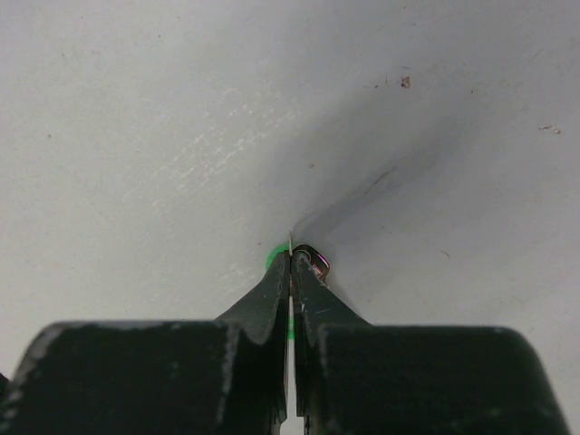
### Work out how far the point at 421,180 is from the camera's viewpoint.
143 mm.

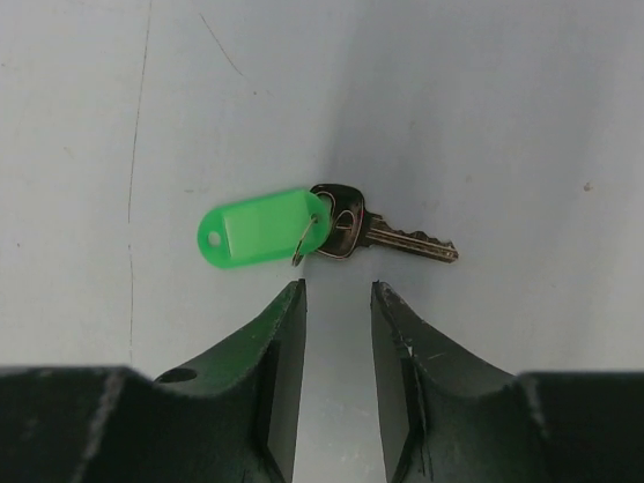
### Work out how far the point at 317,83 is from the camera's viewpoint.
153 mm.

